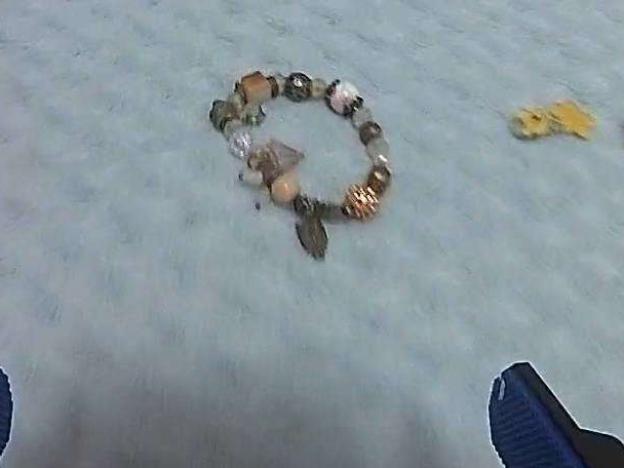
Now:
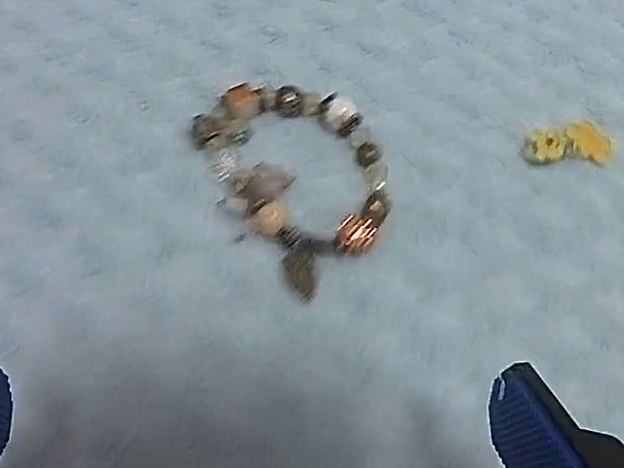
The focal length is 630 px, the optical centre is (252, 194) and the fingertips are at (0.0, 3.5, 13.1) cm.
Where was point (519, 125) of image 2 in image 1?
[506, 105]
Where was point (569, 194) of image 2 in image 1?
[554, 165]
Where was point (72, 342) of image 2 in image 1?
[105, 301]
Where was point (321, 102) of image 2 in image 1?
[327, 87]
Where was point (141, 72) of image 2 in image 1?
[161, 63]
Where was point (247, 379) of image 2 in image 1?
[265, 329]
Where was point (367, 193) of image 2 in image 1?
[370, 166]
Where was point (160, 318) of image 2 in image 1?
[186, 277]
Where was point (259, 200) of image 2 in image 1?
[272, 173]
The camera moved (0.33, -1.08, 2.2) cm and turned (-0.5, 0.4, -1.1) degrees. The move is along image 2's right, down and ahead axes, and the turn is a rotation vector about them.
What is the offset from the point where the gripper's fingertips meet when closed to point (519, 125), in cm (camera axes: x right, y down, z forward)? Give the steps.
In image 1: (506, 105)
Lens distortion: too large to triangulate
Depth by eye ≈ 22.0 cm
Right of the camera ≈ 10.0 cm
Down from the camera ≈ -2.6 cm
From the fingertips = (right, down, depth) - fingertips = (10.0, -2.6, 22.0) - (0.0, 3.5, 13.1) = (10.0, -6.1, 8.9) cm
Is that point where the fingertips would close? no
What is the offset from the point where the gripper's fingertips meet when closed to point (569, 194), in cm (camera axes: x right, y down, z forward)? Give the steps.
In image 1: (554, 165)
Lens distortion: too large to triangulate
Depth by eye ≈ 20.3 cm
Right of the camera ≈ 11.2 cm
Down from the camera ≈ 0.0 cm
From the fingertips = (right, down, depth) - fingertips = (11.2, 0.0, 20.3) - (0.0, 3.5, 13.1) = (11.2, -3.5, 7.2) cm
Is that point where the fingertips would close? no
